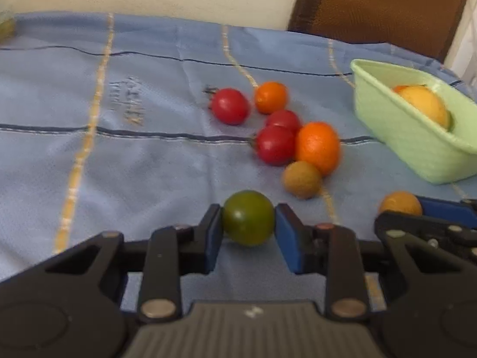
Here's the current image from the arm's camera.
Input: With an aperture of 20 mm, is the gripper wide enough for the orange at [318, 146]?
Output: no
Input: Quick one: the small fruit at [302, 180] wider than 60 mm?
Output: no
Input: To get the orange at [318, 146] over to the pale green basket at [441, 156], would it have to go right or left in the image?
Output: right
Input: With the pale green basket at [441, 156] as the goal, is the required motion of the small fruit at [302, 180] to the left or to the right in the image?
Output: right
